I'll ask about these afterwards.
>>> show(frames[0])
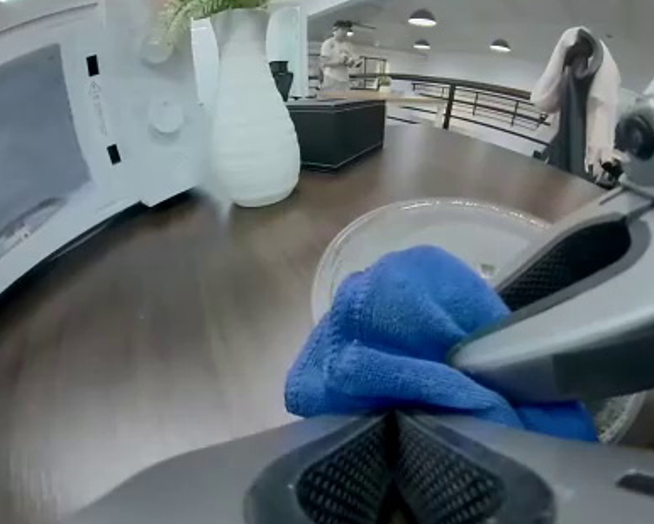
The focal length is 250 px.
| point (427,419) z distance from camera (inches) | 3 |
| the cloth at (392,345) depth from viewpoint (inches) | 4 |
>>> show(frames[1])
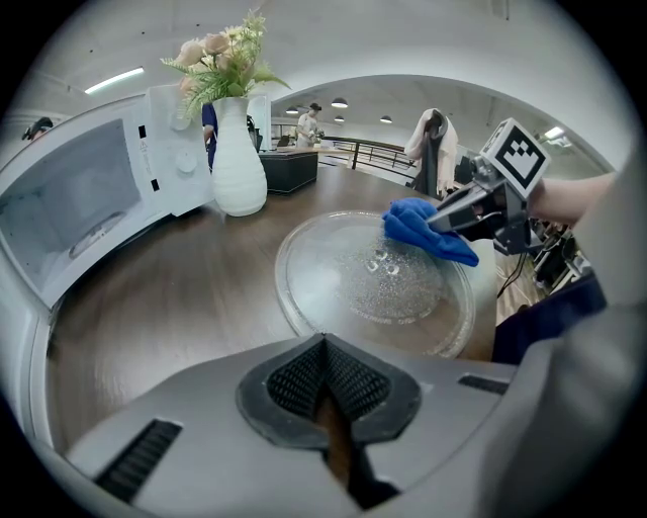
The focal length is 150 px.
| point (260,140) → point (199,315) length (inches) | 164 |
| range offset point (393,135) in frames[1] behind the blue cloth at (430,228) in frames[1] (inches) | 129 |
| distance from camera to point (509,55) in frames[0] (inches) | 115 |
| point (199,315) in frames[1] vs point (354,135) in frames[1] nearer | point (199,315) in frames[1] |
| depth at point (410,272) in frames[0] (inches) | 4 |
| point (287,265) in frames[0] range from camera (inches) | 8 |
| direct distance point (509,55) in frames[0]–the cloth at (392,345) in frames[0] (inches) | 212 |
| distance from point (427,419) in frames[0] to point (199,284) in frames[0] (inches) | 7 |
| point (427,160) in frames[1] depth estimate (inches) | 21 |
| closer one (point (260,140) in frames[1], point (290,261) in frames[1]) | point (290,261) in frames[1] |
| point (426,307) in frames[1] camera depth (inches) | 6 |
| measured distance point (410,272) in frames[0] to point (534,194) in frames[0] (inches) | 15 |
